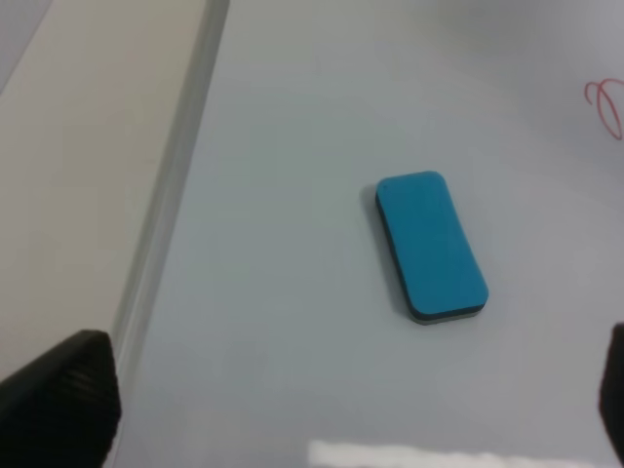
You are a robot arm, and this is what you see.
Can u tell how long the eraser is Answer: about 10.8 centimetres
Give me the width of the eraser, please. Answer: about 5.0 centimetres
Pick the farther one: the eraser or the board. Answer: the board
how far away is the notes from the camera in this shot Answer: about 47.0 centimetres
